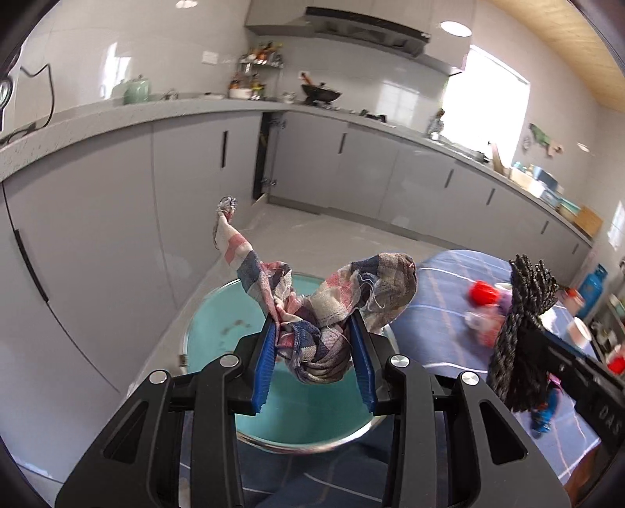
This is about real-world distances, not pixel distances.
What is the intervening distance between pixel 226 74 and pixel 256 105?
3.094ft

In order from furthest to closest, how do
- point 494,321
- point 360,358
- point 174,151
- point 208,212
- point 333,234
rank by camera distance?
point 333,234 → point 208,212 → point 174,151 → point 494,321 → point 360,358

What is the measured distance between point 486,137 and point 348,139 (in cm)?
139.4

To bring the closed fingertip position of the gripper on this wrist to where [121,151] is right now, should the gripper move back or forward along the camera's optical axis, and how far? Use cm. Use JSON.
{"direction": "forward", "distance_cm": 22.1}

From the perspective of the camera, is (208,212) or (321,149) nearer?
(208,212)

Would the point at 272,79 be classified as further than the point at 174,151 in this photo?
Yes

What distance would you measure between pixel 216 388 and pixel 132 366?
762 mm

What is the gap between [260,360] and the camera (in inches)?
3.31

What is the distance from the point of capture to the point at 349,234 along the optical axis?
1703mm

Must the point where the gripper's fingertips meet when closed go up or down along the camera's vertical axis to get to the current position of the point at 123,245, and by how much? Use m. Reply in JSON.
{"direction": "up", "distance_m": 0.062}

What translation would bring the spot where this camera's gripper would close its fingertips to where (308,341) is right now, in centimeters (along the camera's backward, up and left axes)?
(2.5, -0.4, 0.2)

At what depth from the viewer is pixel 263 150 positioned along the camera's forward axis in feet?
5.294

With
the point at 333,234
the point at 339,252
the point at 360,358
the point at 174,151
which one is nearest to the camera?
the point at 360,358

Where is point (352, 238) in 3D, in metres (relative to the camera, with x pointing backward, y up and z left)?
(-1.667, 0.133, -0.275)

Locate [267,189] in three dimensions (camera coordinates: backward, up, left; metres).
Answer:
(-1.771, 0.514, 0.348)

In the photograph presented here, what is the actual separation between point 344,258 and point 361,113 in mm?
1094

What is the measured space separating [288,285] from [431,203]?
181.2cm

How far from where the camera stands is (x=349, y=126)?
143.1cm

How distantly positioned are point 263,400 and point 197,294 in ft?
3.257

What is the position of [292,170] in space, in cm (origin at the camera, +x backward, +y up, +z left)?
(-166.5, 62.2, 14.6)

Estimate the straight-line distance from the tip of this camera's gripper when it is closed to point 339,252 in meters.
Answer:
1.380

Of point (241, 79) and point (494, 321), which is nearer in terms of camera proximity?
point (494, 321)

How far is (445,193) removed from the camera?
1.569 meters

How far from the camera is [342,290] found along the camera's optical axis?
11.6cm

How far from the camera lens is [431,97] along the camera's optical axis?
5.313 feet

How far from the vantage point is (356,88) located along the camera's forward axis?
169.4 cm

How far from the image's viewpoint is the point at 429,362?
0.208 metres
